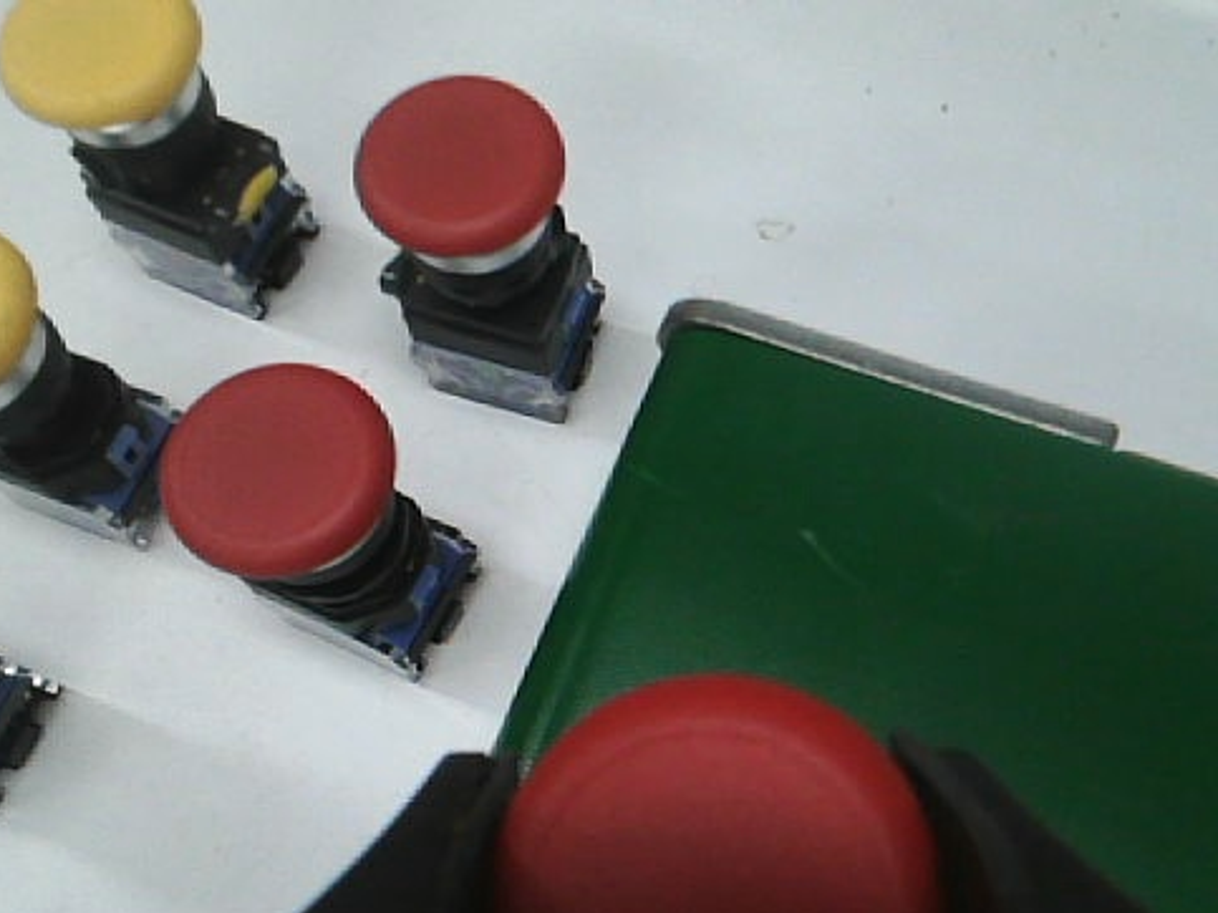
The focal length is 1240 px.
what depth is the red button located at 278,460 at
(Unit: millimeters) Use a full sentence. From the lens, the red button located at 278,460 is about 205mm away.
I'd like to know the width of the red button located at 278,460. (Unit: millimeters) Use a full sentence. The red button located at 278,460 has a width of 38mm.
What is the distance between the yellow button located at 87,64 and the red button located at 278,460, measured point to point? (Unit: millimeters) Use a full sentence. distance from the yellow button located at 87,64 to the red button located at 278,460 is roughly 92mm
